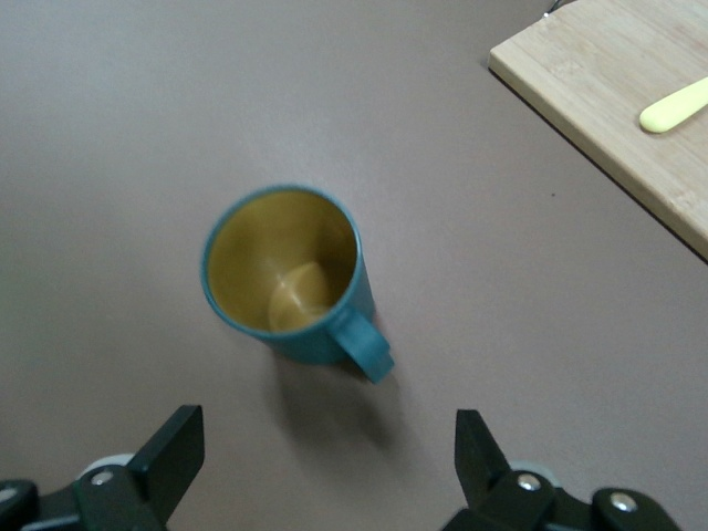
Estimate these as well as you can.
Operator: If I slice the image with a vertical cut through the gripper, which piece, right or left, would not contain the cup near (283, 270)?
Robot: right
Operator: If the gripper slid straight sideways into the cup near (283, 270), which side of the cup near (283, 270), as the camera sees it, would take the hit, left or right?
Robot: right
